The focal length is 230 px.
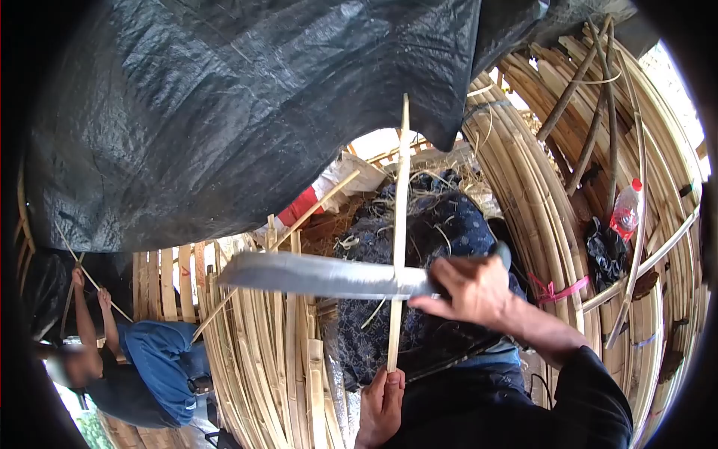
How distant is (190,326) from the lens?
75.6 cm

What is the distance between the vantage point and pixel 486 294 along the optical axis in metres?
0.25

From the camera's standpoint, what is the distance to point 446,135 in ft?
2.01

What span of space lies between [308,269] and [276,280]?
38 mm

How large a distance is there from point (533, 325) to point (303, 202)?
0.82 m

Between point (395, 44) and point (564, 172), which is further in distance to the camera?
point (564, 172)

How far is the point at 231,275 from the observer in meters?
0.22

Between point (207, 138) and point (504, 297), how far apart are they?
638mm

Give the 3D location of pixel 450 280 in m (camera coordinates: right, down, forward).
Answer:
(0.101, 0.058, 0.256)

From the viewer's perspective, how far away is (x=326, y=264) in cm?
24.4

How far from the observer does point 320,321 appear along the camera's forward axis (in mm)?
610

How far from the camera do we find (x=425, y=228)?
1.878 ft

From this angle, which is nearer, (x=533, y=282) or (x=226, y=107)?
(x=226, y=107)

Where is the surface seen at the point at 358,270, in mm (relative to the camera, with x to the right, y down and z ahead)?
(-8, 43, 253)

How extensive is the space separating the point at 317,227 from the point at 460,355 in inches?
36.74

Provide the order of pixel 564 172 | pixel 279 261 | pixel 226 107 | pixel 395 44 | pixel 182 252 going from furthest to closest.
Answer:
1. pixel 182 252
2. pixel 564 172
3. pixel 395 44
4. pixel 226 107
5. pixel 279 261

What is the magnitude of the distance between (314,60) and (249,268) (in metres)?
0.43

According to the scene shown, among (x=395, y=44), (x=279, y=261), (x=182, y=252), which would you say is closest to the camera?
(x=279, y=261)

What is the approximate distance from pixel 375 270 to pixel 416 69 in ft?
1.69

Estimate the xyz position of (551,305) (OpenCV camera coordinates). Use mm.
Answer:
(423, 168, 374)

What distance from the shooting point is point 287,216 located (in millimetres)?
961

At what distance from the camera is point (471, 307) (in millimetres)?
248

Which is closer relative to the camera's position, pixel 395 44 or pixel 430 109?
pixel 395 44
